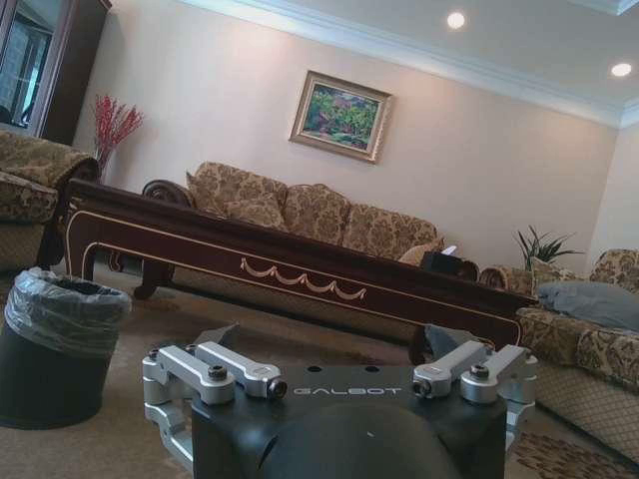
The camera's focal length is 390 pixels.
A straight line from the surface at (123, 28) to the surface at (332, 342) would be 3.23 m long.
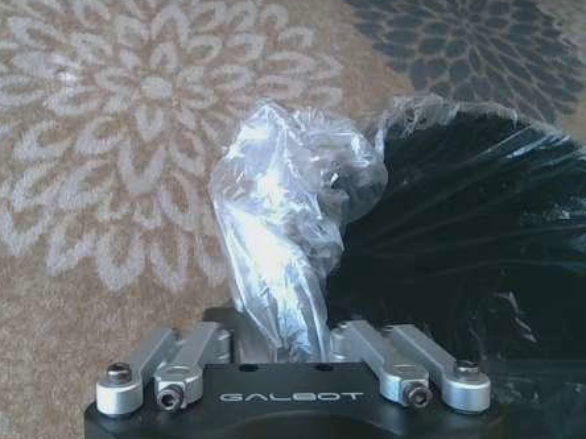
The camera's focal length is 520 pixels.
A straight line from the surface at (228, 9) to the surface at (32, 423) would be 0.49 m long.
